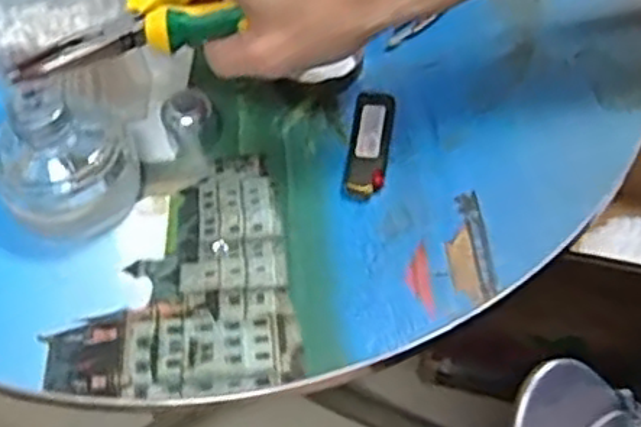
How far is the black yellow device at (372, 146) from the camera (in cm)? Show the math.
Edge pixels: (378, 93), (361, 201)
Actual size: about 6.0 cm
Size in pixels = sqrt((378 - 361)^2 + (201 - 93)^2) = 109 px
Focal length: about 830 px
Distance from the camera = focal length * actual size / size in pixels = 830 * 6.0 / 109 = 45.7 cm
